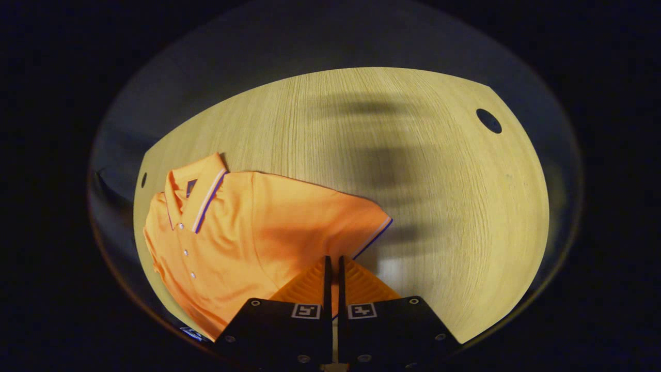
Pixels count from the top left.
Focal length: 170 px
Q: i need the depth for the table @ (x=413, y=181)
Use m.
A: Around 0.149 metres.
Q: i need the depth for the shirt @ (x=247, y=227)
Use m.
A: Around 0.158 metres.
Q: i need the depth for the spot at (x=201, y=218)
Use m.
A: Around 0.164 metres.
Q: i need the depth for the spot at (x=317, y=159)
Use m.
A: Around 0.169 metres.
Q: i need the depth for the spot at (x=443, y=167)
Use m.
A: Around 0.147 metres.
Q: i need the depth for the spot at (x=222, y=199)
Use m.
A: Around 0.167 metres.
